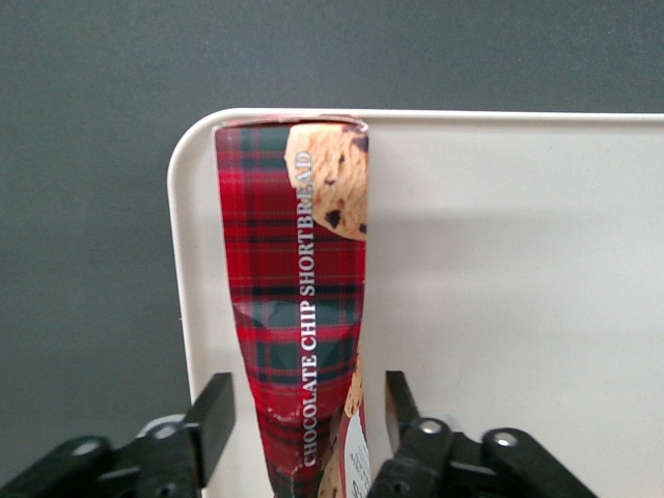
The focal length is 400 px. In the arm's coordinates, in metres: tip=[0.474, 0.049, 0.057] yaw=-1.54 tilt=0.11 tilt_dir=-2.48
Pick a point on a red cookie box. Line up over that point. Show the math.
Red cookie box: pixel (296, 280)
Where the gripper would land: (305, 383)
Gap right in the picture: about -0.001 m
Gap up in the picture: about 0.053 m
Picture right, in the arm's axes = (cos(yaw), sin(yaw)) = (cos(-1.54), sin(-1.54)) = (0.031, -1.000)
Picture up, in the arm's axes = (-sin(yaw), cos(yaw)) = (1.000, 0.031)
Move = gap right * picture right + gap up * picture up = -0.001 * (0.031, -1.000) + 0.053 * (1.000, 0.031) = (0.053, 0.003) m
New position = tip + move = (0.474, 0.049) + (0.053, 0.003) = (0.527, 0.052) m
Length of the move = sqrt(0.053^2 + 0.003^2) = 0.053 m
Already lined up (within 0.02 m)? 0.053 >= 0.02, so no
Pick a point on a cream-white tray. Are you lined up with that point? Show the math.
Cream-white tray: pixel (518, 292)
Where the gripper would land: (305, 383)
Gap right in the picture: about 0.112 m
Gap up in the picture: about 0.020 m
Picture right, in the arm's axes = (cos(yaw), sin(yaw)) = (cos(-1.54), sin(-1.54)) = (0.031, -1.000)
Picture up, in the arm's axes = (-sin(yaw), cos(yaw)) = (1.000, 0.031)
Move = gap right * picture right + gap up * picture up = 0.112 * (0.031, -1.000) + 0.020 * (1.000, 0.031) = (0.023, -0.111) m
New position = tip + move = (0.474, 0.049) + (0.023, -0.111) = (0.497, -0.062) m
Length of the move = sqrt(0.023^2 + (-0.111)^2) = 0.113 m
Lined up (within 0.02 m)? 0.113 >= 0.02, so no
